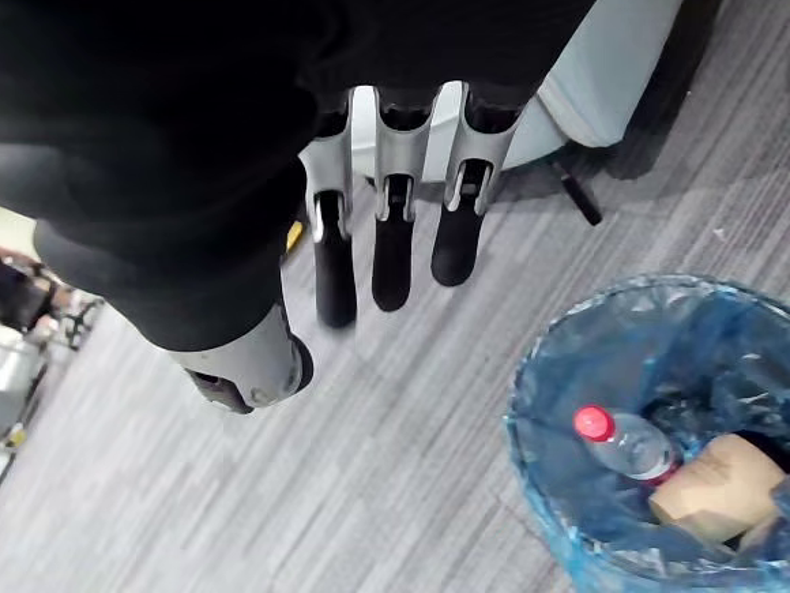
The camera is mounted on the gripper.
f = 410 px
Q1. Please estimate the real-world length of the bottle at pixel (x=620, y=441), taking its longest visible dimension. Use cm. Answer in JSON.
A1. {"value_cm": 10.4}

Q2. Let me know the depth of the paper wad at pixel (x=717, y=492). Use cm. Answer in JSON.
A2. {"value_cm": 33.7}

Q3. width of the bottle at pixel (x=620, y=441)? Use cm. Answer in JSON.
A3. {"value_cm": 6.0}

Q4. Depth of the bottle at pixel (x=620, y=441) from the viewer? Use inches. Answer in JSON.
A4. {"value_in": 15.6}

